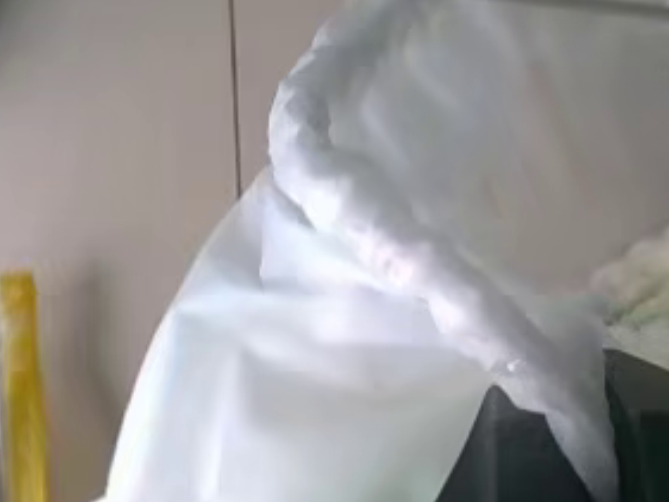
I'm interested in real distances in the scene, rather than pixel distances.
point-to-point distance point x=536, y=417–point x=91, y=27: 356mm.
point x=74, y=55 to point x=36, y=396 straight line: 152mm.
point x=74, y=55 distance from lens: 392mm.
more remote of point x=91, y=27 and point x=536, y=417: Point x=91, y=27.
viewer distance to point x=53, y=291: 326mm.
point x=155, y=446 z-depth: 146mm.
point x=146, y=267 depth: 317mm.
